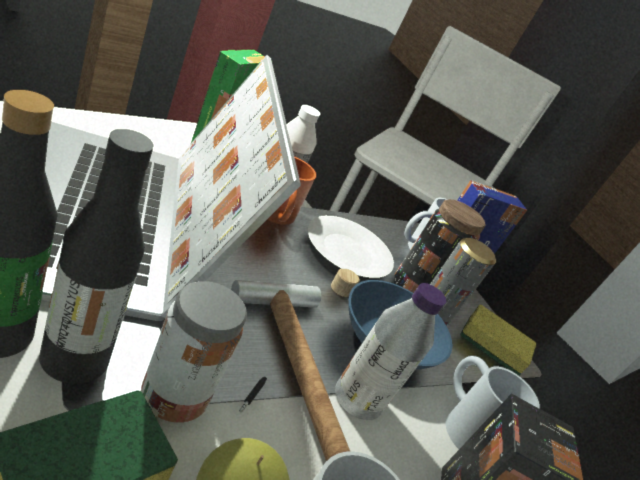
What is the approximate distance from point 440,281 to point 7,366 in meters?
0.510

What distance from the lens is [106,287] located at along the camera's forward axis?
1.362ft

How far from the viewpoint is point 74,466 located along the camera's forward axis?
39.0cm

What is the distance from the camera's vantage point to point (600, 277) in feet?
9.722

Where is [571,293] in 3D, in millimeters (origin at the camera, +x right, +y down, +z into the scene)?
(1225, 261, 2636)

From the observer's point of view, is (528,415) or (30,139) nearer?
(30,139)

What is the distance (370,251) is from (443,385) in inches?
9.86

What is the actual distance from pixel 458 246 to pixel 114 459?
483 millimetres

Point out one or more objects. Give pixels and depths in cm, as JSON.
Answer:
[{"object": "bottle", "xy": [390, 354], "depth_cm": 52.8}, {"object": "hammer", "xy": [299, 353], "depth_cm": 58.2}]

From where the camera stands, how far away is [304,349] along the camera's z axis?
58.7cm

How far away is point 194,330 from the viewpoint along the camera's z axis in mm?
420

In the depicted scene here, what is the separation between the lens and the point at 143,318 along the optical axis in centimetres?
56.0

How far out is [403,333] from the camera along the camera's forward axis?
51.9 centimetres

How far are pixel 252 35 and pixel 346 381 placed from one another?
1.719 metres

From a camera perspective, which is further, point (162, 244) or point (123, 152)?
point (162, 244)

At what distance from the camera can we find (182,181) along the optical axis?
74.5 centimetres

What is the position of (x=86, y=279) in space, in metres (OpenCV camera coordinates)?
(-0.175, 0.030, 0.407)
